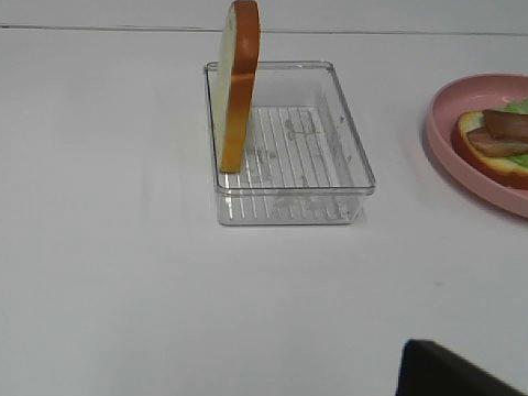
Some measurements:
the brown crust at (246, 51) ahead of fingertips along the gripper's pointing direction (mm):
363
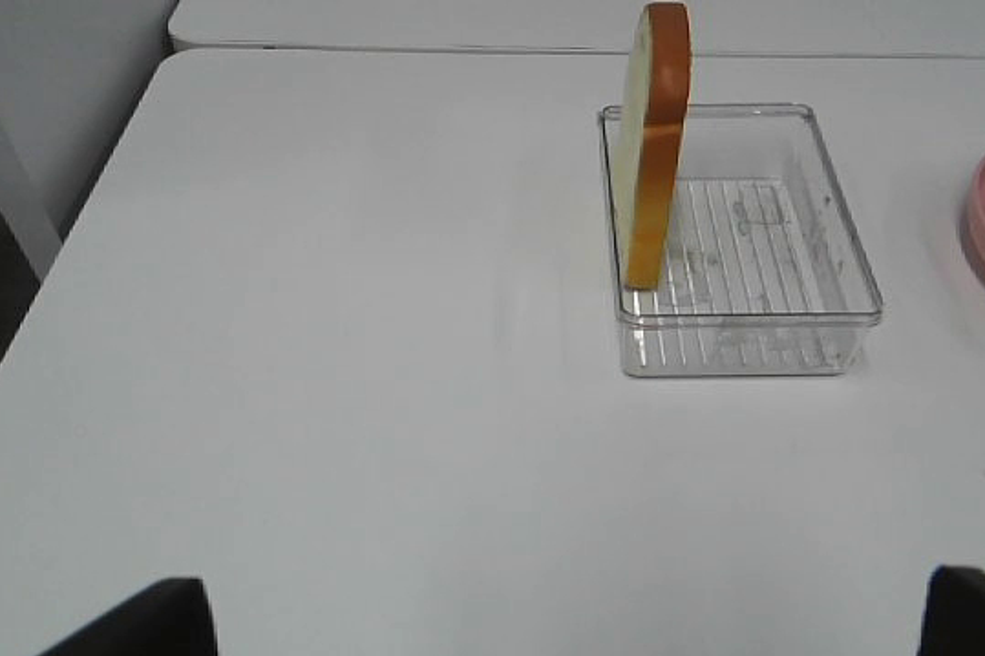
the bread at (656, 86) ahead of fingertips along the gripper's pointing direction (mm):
365
